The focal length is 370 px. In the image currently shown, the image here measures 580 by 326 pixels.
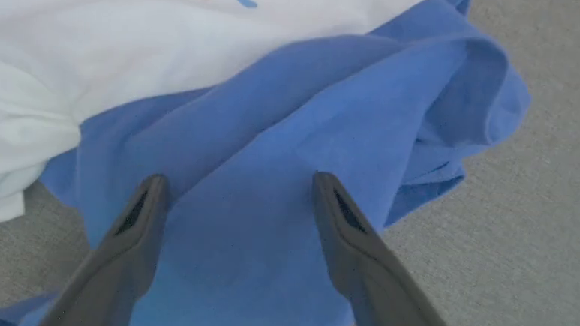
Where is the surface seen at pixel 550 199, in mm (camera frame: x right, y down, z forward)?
(146, 21, 232)

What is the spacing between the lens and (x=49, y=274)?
16.1 cm

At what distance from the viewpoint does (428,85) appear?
0.494ft

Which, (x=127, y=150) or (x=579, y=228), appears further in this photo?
(x=579, y=228)

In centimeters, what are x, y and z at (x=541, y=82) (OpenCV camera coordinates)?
(14.6, -4.8, 24.0)

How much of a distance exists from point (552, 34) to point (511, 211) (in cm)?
11.5

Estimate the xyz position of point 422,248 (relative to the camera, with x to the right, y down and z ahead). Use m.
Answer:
(0.067, 0.044, 0.206)

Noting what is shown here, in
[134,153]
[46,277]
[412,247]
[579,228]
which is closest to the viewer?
[134,153]

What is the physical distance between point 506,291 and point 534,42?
14.8 centimetres

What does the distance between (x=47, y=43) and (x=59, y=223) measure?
8.5 centimetres

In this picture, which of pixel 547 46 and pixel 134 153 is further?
pixel 547 46

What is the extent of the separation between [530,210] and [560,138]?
0.049 m

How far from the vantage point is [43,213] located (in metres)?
0.162

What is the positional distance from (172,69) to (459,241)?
6.79 inches

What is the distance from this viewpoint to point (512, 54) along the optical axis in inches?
9.29

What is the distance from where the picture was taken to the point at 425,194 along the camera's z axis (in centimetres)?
19.7

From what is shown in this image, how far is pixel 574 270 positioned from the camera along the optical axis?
0.233 meters

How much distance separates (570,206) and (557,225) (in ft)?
0.049

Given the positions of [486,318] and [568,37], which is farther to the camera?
[568,37]

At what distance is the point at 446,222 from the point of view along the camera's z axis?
0.211 meters

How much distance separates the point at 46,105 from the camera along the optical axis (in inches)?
5.56

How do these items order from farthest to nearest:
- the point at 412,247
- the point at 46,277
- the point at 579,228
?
the point at 579,228 → the point at 412,247 → the point at 46,277

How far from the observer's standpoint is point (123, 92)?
0.470ft
